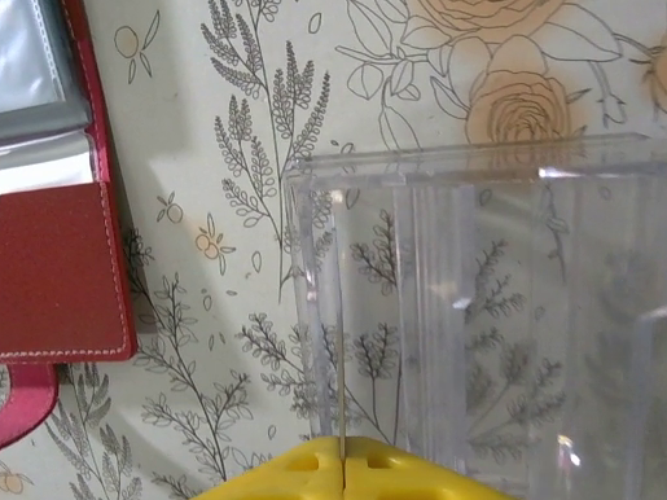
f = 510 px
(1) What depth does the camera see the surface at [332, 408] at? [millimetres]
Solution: That's 166 millimetres.
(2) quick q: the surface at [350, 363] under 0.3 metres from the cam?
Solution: Yes
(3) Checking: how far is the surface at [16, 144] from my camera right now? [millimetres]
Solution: Approximately 161 millimetres.
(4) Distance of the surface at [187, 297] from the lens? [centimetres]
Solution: The surface at [187, 297] sits about 16.8 centimetres away.
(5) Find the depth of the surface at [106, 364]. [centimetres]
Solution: Its depth is about 18.3 centimetres.
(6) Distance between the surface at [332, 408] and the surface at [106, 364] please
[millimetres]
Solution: Around 85 millimetres.
